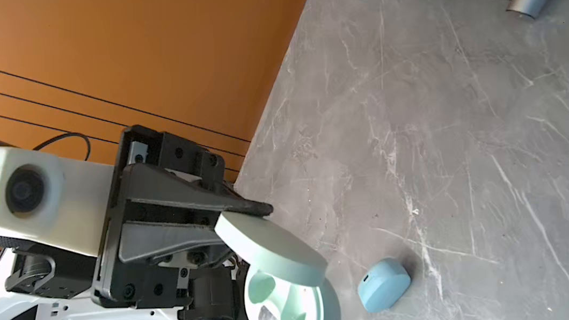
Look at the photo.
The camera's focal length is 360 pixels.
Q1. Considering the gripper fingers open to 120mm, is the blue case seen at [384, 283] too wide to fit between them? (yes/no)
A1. no

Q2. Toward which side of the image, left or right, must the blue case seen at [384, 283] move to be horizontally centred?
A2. left

